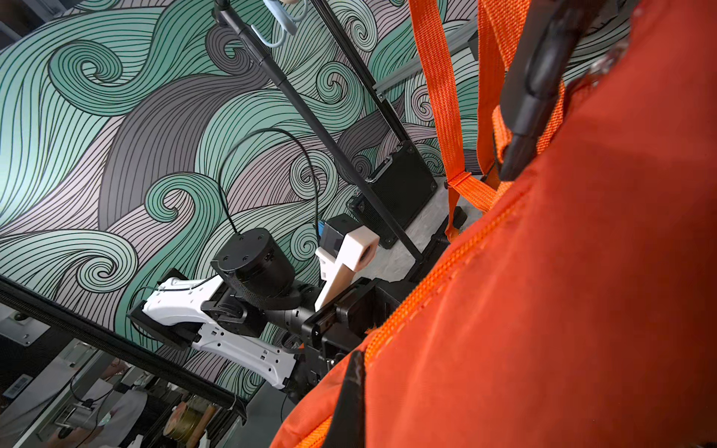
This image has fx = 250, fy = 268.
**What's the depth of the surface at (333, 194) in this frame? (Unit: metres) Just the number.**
0.910

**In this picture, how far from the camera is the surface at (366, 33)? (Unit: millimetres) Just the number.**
795

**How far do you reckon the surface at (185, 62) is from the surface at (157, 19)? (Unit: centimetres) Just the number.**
9.5

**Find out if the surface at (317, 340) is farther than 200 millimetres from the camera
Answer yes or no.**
Yes

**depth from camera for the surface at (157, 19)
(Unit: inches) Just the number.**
24.3

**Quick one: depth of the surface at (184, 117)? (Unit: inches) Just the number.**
26.1

